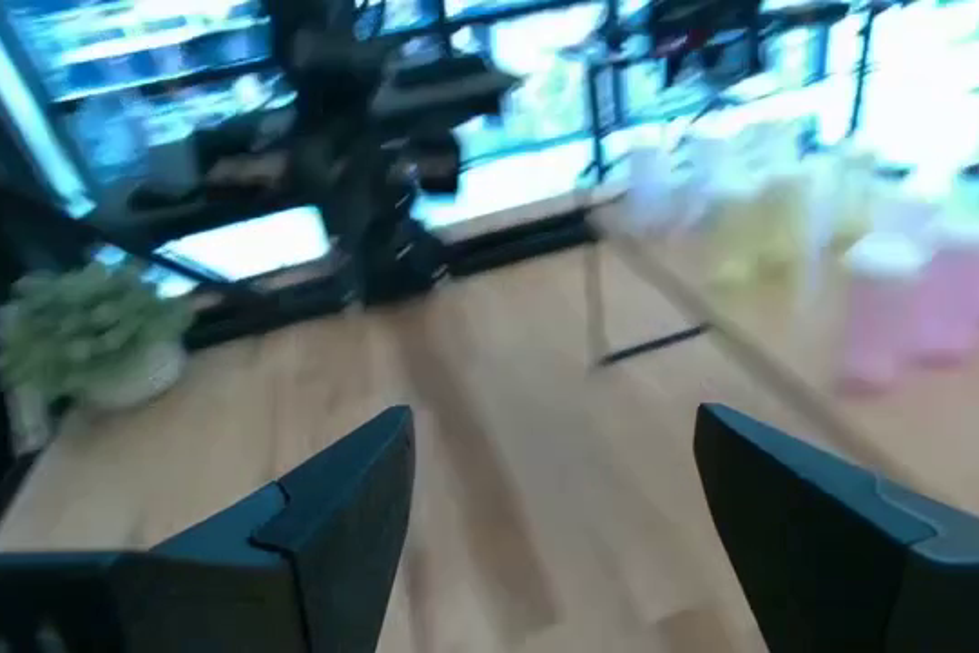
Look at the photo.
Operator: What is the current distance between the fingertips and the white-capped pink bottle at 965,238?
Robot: 20.8cm.
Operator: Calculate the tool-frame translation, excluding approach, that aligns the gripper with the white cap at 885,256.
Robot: 13.1cm to the right; 0.4cm up.
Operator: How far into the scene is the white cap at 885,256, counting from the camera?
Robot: 22.1cm.
